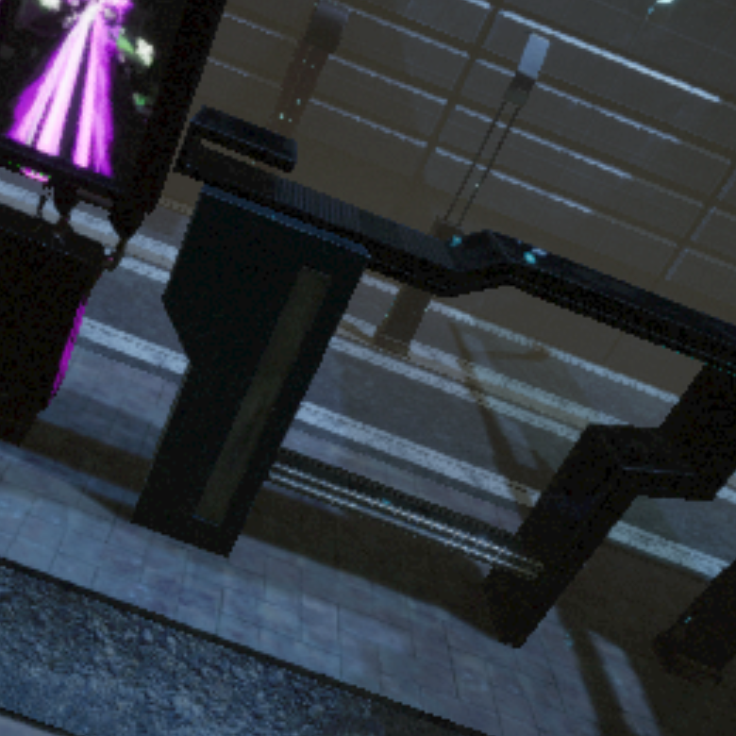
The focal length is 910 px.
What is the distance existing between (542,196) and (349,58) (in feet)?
17.0

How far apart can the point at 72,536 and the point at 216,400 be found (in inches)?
76.6

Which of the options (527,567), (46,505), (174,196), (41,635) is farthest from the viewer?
(174,196)

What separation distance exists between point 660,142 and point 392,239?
14.4 m

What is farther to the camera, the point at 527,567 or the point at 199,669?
the point at 527,567

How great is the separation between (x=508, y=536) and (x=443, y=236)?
747 centimetres

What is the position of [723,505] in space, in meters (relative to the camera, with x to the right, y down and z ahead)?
(6.13, 2.59, 17.83)

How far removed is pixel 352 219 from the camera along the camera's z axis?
29.0ft

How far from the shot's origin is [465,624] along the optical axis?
1023 cm

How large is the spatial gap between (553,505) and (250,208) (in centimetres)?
481

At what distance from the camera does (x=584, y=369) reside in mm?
22522

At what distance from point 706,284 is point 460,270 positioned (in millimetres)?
15522

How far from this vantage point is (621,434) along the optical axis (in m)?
10.3

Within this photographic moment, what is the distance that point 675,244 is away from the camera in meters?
22.4

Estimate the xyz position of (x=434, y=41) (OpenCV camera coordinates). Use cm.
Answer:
(112, -660, 2040)

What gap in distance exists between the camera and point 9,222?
8676mm

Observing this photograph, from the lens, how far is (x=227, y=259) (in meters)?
8.10

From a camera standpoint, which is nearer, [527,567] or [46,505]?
[46,505]

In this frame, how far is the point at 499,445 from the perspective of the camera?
1571 centimetres

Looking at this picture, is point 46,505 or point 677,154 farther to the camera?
point 677,154

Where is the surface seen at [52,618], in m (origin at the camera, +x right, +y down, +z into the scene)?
(-2.87, 2.29, 7.71)

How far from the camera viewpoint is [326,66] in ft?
66.7

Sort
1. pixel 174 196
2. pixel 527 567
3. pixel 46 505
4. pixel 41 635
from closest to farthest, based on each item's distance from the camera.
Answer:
pixel 41 635
pixel 46 505
pixel 527 567
pixel 174 196
